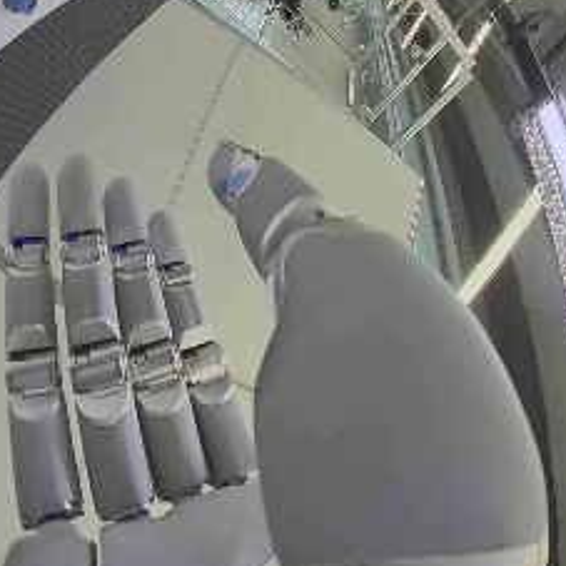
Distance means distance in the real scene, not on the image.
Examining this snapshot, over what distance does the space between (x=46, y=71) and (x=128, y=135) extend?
3.216 feet

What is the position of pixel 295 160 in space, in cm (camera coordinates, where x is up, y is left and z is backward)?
(38.7, -5.0, -130.7)

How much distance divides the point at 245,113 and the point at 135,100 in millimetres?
430

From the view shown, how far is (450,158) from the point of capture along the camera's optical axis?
110.37 inches

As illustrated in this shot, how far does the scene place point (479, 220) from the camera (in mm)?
2397

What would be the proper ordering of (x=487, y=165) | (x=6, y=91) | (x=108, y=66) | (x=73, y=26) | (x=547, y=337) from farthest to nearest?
(x=487, y=165), (x=547, y=337), (x=108, y=66), (x=73, y=26), (x=6, y=91)

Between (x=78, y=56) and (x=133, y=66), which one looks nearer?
(x=78, y=56)

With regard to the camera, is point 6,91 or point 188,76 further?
point 188,76

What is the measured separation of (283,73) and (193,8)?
1.373ft

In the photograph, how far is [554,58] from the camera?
7.950 ft

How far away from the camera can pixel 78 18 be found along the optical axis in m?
0.283

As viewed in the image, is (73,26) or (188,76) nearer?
(73,26)

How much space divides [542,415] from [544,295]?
629 millimetres

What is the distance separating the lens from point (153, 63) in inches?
45.03

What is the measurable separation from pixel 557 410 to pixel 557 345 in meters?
0.333

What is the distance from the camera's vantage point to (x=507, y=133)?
2.161 metres

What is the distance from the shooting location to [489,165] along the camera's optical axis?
233.3cm

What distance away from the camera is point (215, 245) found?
1.314 meters

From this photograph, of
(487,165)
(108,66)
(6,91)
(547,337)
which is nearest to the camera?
(6,91)

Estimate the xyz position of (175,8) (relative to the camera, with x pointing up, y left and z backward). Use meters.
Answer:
(0.869, 0.417, -1.131)

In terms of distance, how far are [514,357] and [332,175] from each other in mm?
1674

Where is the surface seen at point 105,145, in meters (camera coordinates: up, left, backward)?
(0.417, 0.668, -1.138)

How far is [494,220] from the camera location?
2234 millimetres
